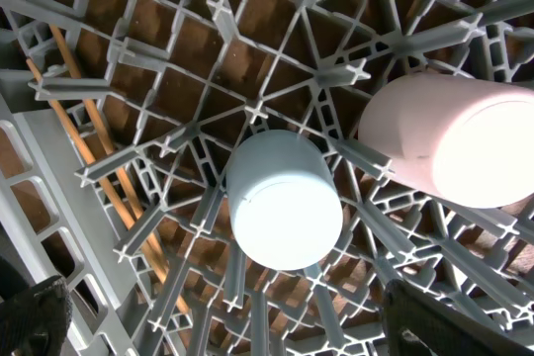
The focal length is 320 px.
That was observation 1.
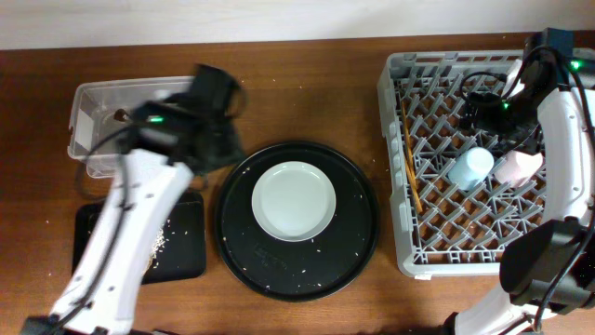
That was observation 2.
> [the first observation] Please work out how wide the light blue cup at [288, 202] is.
5.5 cm
